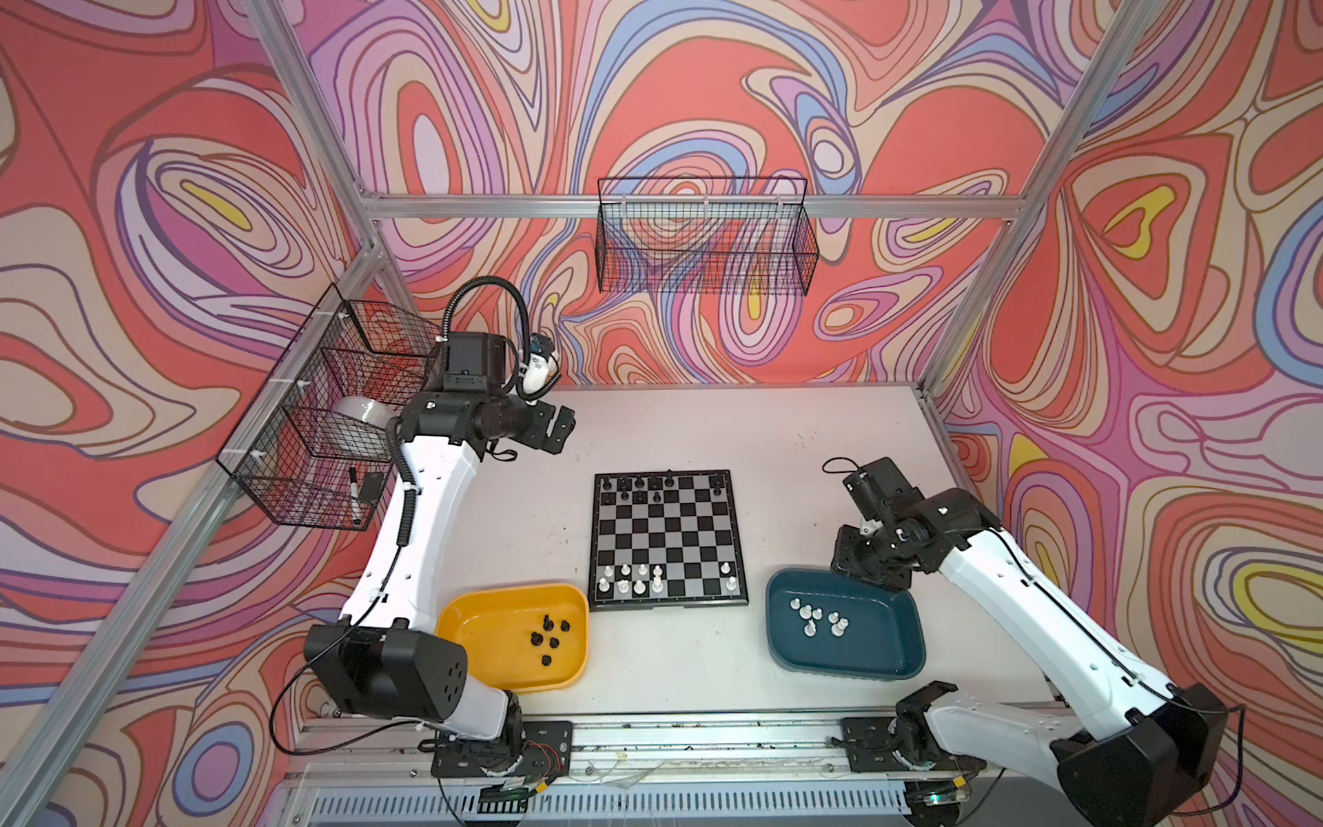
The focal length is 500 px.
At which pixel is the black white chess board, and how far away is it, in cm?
(660, 539), 95.6 cm
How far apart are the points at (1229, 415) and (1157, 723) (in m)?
0.43
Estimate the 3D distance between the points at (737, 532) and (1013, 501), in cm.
54.2
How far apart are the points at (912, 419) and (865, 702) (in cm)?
66.3
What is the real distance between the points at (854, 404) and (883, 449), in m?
0.19
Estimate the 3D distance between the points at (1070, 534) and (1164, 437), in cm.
22.6
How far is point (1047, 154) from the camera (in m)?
0.86
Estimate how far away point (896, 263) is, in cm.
105.0
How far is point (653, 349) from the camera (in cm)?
120.1
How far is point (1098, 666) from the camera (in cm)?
42.1
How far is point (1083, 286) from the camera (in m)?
0.82
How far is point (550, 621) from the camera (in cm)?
86.0
